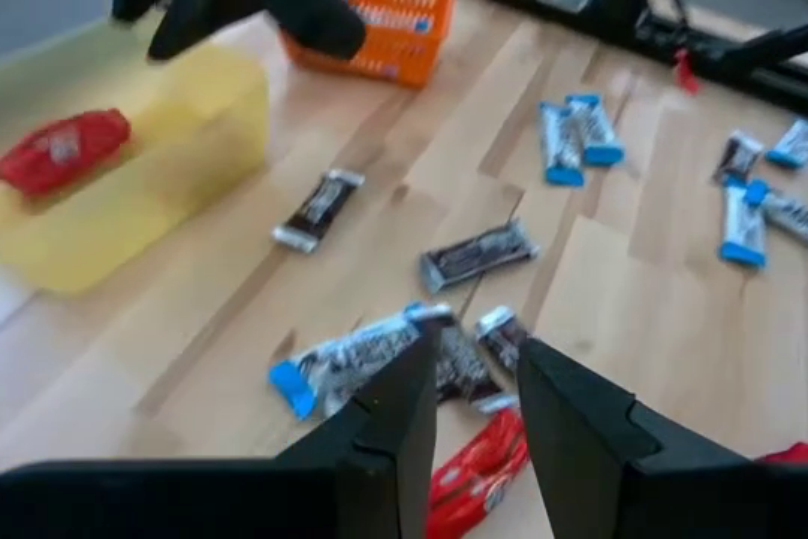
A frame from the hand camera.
Q: Any idea how wide the red candy at (x=63, y=148) is?
A: 4.1 centimeters
